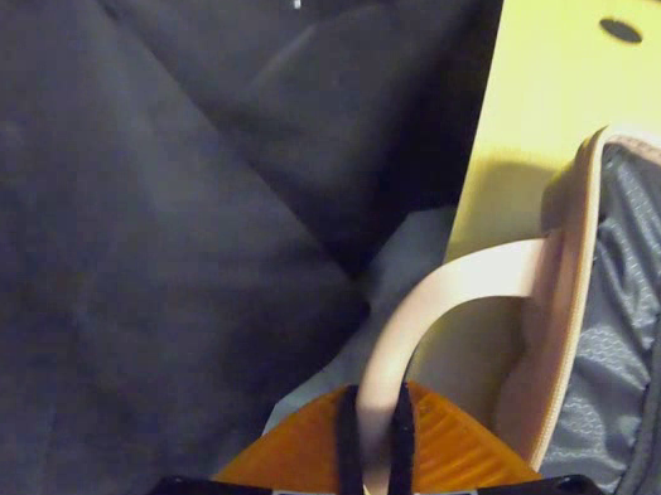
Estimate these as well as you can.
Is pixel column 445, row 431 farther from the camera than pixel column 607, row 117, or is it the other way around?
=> pixel column 607, row 117
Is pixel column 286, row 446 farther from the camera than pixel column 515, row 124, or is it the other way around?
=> pixel column 515, row 124
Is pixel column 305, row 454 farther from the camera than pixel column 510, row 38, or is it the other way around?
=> pixel column 510, row 38
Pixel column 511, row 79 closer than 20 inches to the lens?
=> yes
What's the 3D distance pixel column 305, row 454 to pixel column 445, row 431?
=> 1.7 inches
